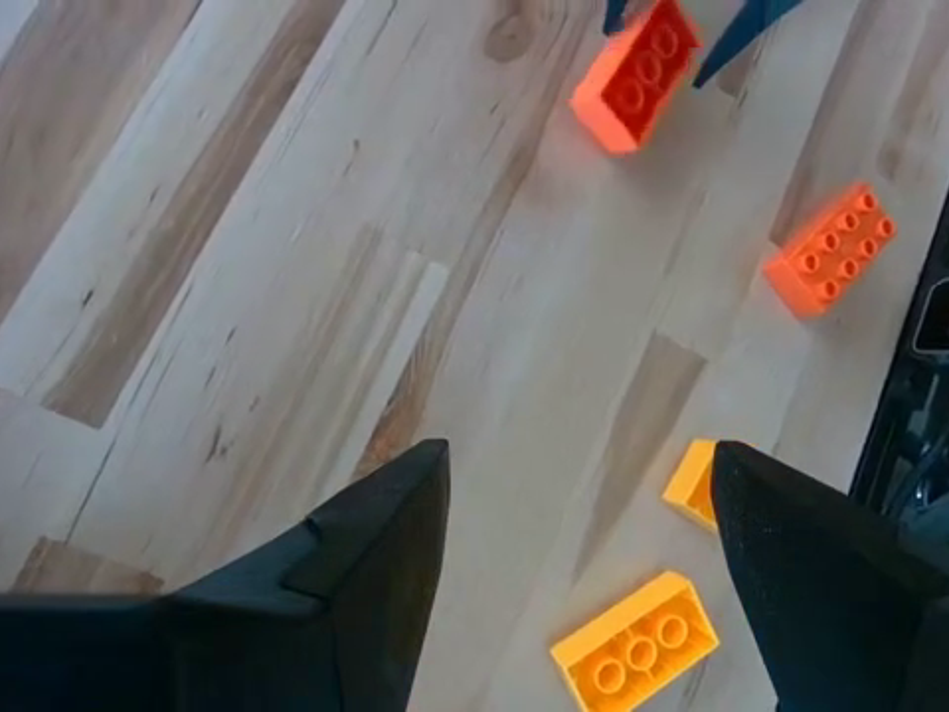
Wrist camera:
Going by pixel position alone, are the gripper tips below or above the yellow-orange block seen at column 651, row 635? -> The gripper tips appear above the yellow-orange block seen at column 651, row 635 in the image.
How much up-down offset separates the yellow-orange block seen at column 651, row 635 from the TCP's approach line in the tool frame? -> A correction of 5.6 inches down.
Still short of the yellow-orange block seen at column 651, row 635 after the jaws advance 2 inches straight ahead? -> yes
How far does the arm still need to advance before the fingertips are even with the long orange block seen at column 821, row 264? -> Still 8.1 inches.
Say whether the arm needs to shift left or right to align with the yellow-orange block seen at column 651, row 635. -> I'd say right.
